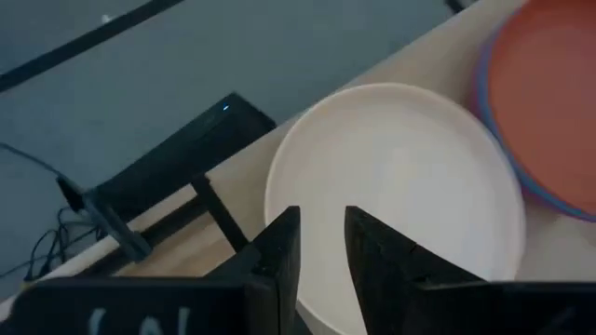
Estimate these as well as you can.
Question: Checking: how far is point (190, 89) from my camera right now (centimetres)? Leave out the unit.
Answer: 113.4

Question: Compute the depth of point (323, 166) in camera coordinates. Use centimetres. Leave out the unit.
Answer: 21.9

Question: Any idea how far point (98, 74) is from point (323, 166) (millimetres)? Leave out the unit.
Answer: 1212

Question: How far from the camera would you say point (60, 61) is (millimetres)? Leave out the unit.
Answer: 1104

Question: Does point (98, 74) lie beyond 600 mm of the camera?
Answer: yes

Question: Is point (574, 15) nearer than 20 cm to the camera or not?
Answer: no

